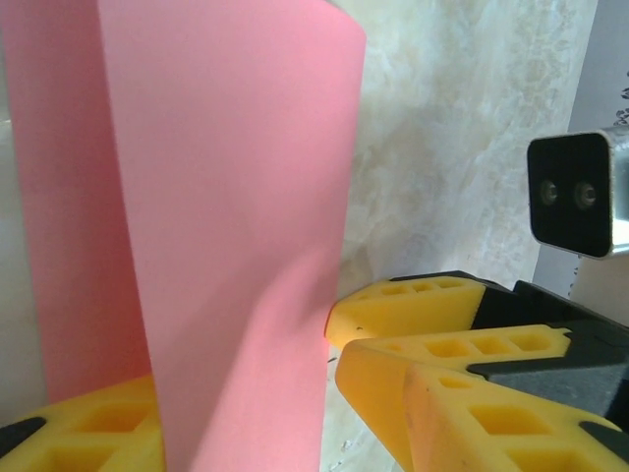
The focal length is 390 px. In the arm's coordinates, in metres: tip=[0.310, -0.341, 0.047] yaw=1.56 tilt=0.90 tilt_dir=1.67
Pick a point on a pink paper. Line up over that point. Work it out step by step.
Pink paper: at (77, 236)
Going straight down, the gripper lands at: (230, 335)
Offset right in the image ~ -0.033 m
Offset up in the image ~ 0.040 m
Image right, in the arm's axes = (cos(yaw), sin(yaw)) = (cos(1.56), sin(1.56)) = (0.011, 1.000)
Image up, in the arm's axes = (-sin(yaw), cos(yaw)) = (-1.000, 0.011)
Move = offset right * image right + offset up * image up = -0.033 * (0.011, 1.000) + 0.040 * (-1.000, 0.011) = (-0.040, -0.033) m
New position = tip + move = (0.310, -0.341) + (-0.040, -0.033) = (0.270, -0.374) m
Distance to move = sqrt((-0.040)**2 + (-0.033)**2) = 0.052 m
Lined up already (within 0.02 m)? 0.052 >= 0.02, so no
